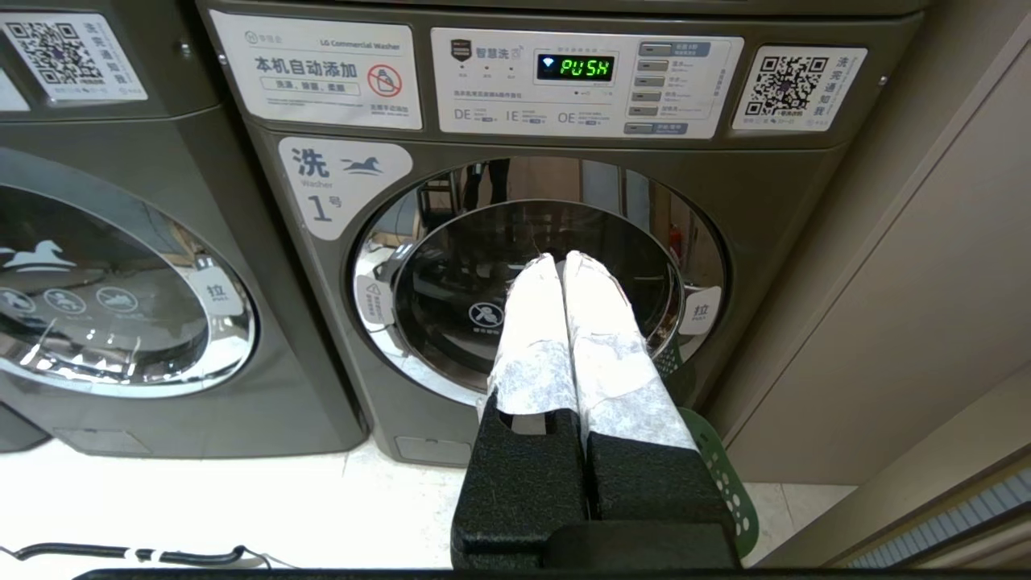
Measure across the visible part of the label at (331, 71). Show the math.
True span ≈ 18.7 cm
Edge pixels: (229, 64), (416, 78)
Apparent span = √((416 - 229)² + (78 - 64)²) = 188 px
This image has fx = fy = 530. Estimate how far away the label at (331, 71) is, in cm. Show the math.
Distance = focal length × true span / apparent span = 530 × 18.7 / 188 = 52.7 cm
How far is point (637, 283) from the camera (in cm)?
73.5
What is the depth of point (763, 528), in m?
1.143
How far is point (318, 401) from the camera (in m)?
1.038
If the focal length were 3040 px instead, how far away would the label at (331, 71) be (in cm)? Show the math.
Distance = focal length × true span / apparent span = 3040 × 18.7 / 188 = 302.4 cm
